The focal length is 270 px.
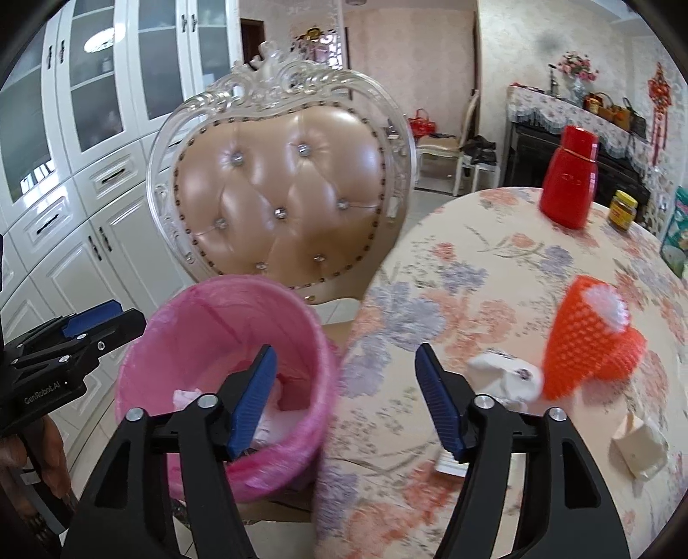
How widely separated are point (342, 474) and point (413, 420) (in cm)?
7.7

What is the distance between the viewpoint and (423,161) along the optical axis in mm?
2785

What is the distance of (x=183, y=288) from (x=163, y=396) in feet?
4.22

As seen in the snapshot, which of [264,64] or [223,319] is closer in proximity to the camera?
[223,319]

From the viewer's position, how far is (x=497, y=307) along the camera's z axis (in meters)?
0.29

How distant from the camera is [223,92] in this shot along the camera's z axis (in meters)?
0.38

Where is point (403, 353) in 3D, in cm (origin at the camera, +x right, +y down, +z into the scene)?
(5.9, 7.0, 25.9)

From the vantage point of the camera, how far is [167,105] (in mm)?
874

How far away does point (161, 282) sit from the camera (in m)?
1.18

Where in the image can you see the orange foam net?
(593, 339)

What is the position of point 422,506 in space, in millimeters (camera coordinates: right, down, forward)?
(59, 171, 144)

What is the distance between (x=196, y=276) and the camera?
52.1 centimetres

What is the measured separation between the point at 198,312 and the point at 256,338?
93 mm

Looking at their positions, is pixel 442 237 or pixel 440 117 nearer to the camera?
pixel 442 237

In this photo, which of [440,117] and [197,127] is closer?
[197,127]

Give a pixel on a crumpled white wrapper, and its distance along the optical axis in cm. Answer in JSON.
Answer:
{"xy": [505, 372], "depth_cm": 17.6}

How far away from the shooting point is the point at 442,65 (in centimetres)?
254.4

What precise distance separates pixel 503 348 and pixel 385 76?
4.16 meters

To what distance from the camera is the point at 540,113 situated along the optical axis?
1.39m
